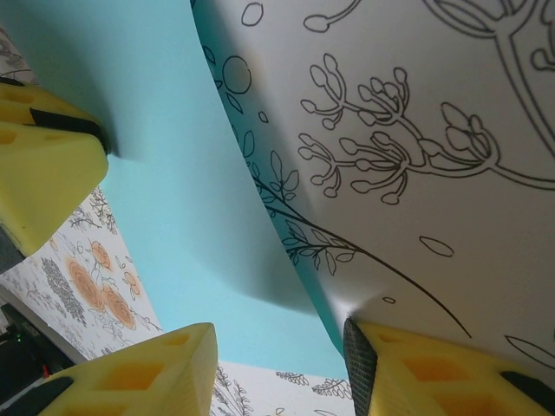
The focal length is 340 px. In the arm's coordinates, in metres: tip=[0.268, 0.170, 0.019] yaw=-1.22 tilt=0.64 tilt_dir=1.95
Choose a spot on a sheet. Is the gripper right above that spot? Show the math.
Sheet: at (173, 172)
Where the gripper would land: (304, 314)
Offset right in the picture ~ -0.050 m
Offset up in the picture ~ 0.034 m
Picture right, in the arm's axes = (cos(yaw), sin(yaw)) = (cos(-1.22), sin(-1.22)) = (0.344, -0.939)
Picture up, in the arm's axes = (-sin(yaw), cos(yaw)) = (0.939, 0.344)
Move = offset right * picture right + offset up * picture up = -0.050 * (0.344, -0.939) + 0.034 * (0.939, 0.344) = (0.015, 0.059) m
Target = tip + move = (0.268, 0.170) + (0.015, 0.059) = (0.283, 0.229) m
Length of the move = sqrt(0.015**2 + 0.059**2) = 0.061 m
Lined up (within 0.02 m)? 0.061 >= 0.02, so no
